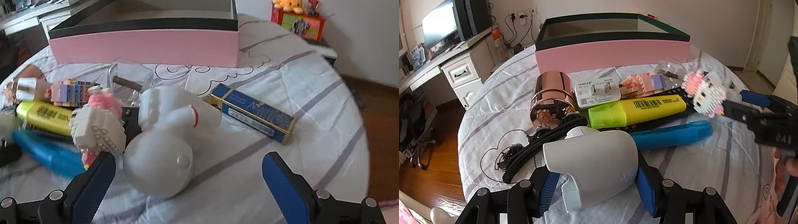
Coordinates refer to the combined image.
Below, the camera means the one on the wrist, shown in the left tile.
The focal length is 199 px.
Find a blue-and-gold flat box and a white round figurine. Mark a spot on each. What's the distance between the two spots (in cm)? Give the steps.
Blue-and-gold flat box: at (253, 113), depth ≈ 15.1 cm
White round figurine: at (169, 147), depth ≈ 10.4 cm
Offset in the image plane ≈ 6.3 cm
Depth offset = 15.1 - 10.4 = 4.7 cm
Distance = √(offset in the image plane² + depth offset²) = √(6.3² + 4.7²) = 7.9 cm
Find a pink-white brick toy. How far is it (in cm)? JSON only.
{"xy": [98, 125], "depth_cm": 10.6}
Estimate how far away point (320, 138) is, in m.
0.139
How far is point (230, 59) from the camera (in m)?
0.220
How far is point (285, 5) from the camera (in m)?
0.931
